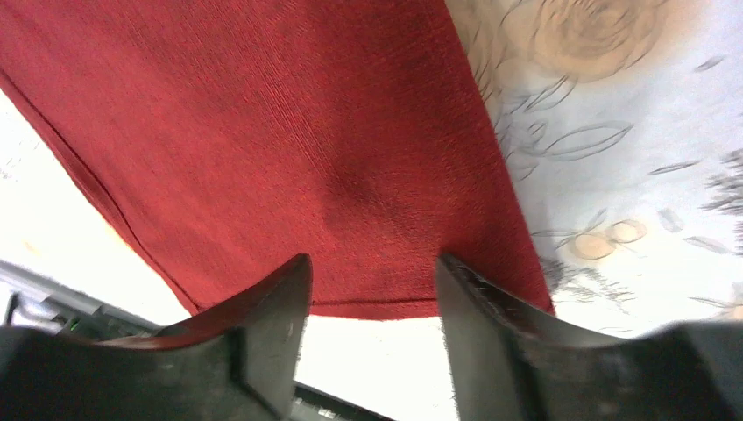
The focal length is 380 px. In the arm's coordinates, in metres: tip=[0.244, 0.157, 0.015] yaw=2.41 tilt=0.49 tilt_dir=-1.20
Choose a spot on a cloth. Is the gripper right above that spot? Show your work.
Cloth: at (264, 129)
Where the gripper would land: (380, 250)
Error right in the picture ≈ -0.051 m
Error up in the picture ≈ 0.043 m
Picture right, in the arm's axes = (cos(yaw), sin(yaw)) = (cos(2.41), sin(2.41)) = (-0.744, 0.668)
Picture up, in the arm's axes = (-sin(yaw), cos(yaw)) = (-0.668, -0.744)
Move = error right · picture right + error up · picture up = -0.051 · (-0.744, 0.668) + 0.043 · (-0.668, -0.744) = (0.009, -0.066) m
New position = tip + move = (0.244, 0.157) + (0.009, -0.066) = (0.253, 0.091) m
Distance to move = √(0.009² + (-0.066)²) = 0.067 m
Lined up (within 0.02 m)? 0.067 ≥ 0.02, so no
